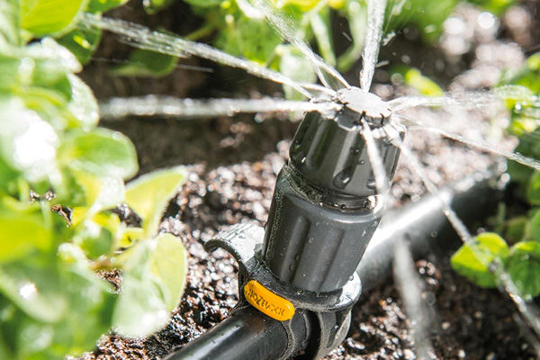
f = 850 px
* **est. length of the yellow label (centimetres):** 1.3
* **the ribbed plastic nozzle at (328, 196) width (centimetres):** 2.4
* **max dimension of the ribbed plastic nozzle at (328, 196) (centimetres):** 4.5
